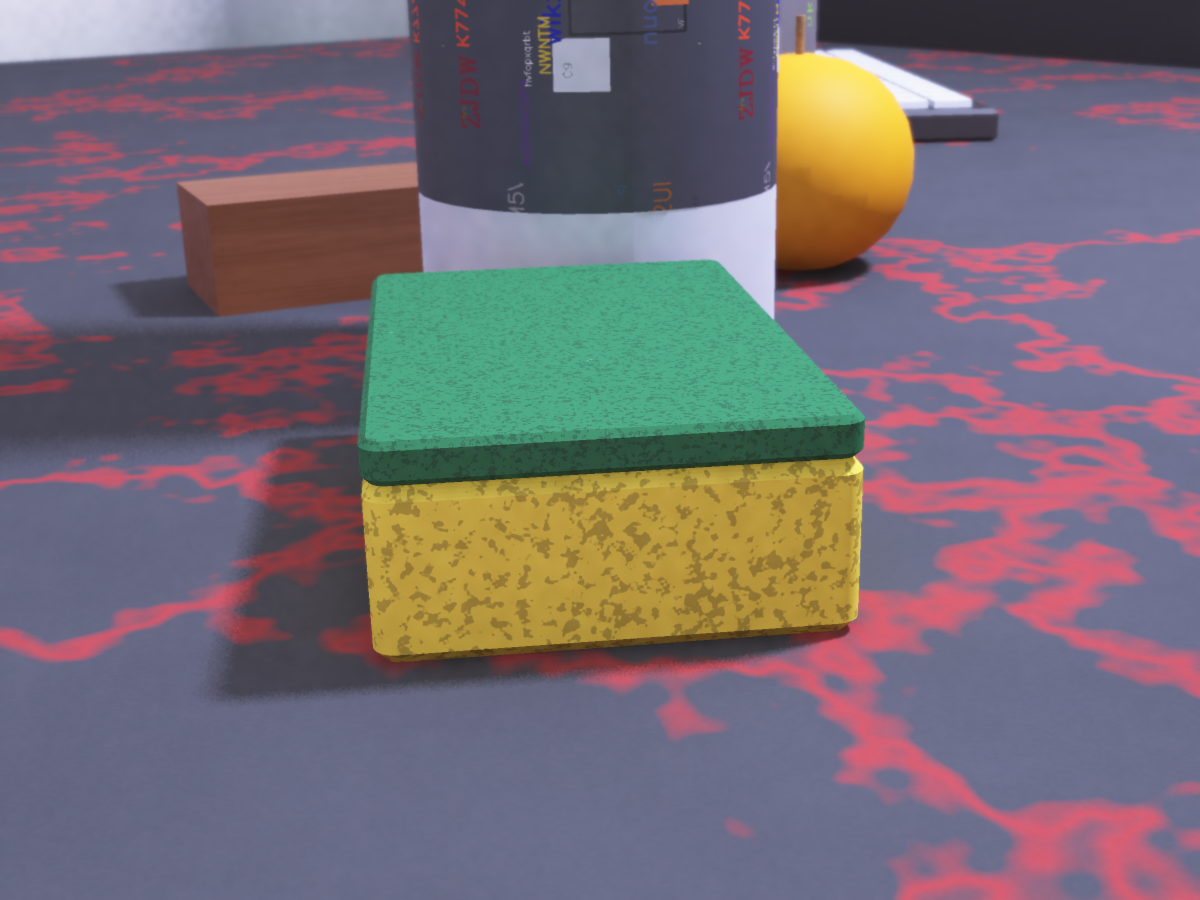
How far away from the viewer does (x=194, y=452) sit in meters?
0.29

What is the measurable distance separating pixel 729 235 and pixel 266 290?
0.465ft

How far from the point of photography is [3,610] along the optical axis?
0.22 m

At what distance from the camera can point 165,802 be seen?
171mm

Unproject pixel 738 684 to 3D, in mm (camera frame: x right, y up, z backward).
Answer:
(18, -30, -195)

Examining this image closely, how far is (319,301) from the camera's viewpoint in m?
0.40

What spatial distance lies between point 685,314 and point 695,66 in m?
0.06

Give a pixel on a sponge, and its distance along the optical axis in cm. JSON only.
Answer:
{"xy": [598, 464], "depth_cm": 19.5}

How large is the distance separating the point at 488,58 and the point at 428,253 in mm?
47

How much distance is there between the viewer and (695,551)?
20.1 centimetres

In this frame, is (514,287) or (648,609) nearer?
(648,609)

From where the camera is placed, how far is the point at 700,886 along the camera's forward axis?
154mm

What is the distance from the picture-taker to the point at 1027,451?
0.28m

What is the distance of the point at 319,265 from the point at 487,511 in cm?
21.5

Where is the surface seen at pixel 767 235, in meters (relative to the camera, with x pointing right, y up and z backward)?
(0.035, 0.044, -0.316)

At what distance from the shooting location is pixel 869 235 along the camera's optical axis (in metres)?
0.41

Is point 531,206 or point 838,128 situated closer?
point 531,206

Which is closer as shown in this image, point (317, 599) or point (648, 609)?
point (648, 609)
